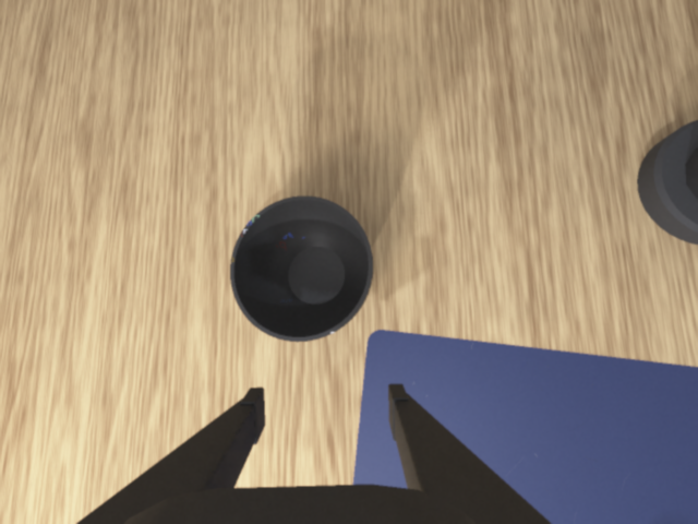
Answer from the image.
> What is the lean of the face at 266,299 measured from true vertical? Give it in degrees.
31 deg.
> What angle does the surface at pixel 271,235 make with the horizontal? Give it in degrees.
66 deg.
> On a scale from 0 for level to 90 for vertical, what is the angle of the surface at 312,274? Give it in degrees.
0 deg.
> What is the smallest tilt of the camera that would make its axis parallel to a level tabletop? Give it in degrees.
78 deg.
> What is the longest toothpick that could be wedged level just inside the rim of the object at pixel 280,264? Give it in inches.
3.7 in.
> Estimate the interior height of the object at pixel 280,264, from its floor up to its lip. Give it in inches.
1.9 in.
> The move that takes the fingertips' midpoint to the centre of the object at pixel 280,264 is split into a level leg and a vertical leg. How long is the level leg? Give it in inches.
3.1 in.
